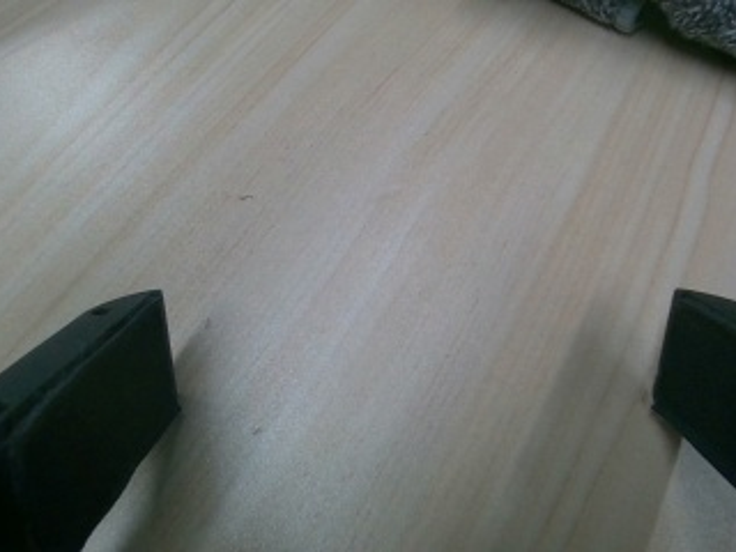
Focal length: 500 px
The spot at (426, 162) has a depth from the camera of 12.7 cm.
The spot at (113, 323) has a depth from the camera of 6.9 cm.
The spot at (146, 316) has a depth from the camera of 7.5 cm.
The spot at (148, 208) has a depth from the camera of 11.9 cm.
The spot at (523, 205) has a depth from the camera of 12.2 cm.
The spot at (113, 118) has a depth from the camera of 13.1 cm.
